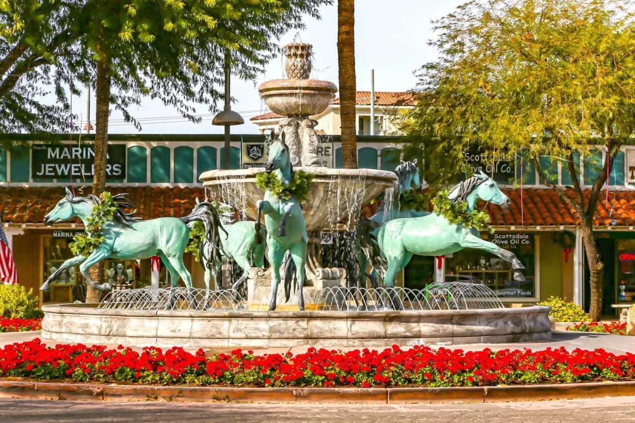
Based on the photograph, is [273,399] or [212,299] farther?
[212,299]

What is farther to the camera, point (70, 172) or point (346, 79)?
point (70, 172)

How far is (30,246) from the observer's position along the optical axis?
2992cm

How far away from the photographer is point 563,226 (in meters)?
27.4

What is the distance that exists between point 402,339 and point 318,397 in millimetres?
3356

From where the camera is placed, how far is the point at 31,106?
27562 millimetres

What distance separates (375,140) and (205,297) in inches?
553

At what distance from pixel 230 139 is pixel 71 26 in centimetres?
716

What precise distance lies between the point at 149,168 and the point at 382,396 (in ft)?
65.9

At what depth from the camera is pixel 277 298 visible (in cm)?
1661

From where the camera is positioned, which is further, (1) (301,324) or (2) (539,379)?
(1) (301,324)

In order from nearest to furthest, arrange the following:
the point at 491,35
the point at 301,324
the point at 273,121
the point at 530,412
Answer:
the point at 530,412
the point at 301,324
the point at 491,35
the point at 273,121

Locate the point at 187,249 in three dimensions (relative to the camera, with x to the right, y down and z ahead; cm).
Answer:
(-233, 68, 1828)

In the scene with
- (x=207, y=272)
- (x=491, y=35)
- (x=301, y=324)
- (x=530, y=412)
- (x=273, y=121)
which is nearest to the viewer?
(x=530, y=412)

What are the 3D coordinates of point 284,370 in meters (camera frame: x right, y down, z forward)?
(-0.35, 1.68, 10.76)

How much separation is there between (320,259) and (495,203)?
3.01m

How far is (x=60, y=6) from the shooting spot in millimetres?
24219

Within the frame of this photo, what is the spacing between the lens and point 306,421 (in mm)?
9281

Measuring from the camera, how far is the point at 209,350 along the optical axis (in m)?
13.2

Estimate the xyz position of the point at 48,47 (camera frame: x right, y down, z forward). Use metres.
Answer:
(-6.42, -3.90, 24.39)

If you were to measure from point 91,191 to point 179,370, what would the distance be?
1876 cm

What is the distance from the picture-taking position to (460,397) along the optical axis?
34.9 ft

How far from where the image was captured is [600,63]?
77.7 feet
